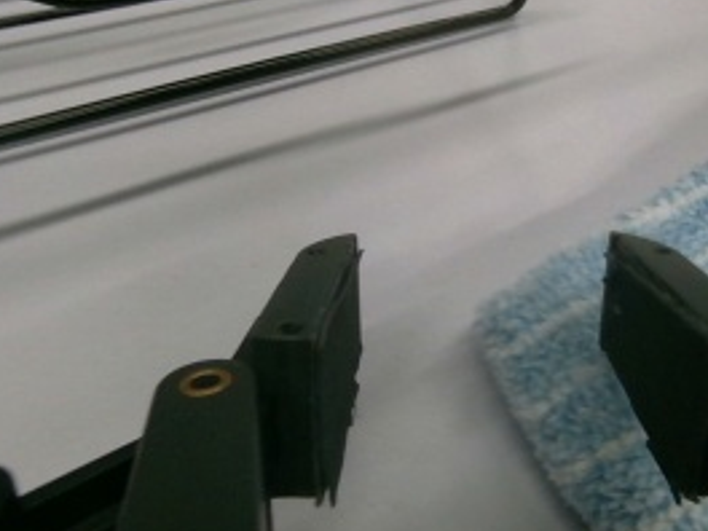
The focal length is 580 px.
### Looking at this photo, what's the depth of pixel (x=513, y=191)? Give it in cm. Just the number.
15.3

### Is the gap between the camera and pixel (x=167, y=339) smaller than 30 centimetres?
Yep.

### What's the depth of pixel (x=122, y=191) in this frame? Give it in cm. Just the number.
14.7

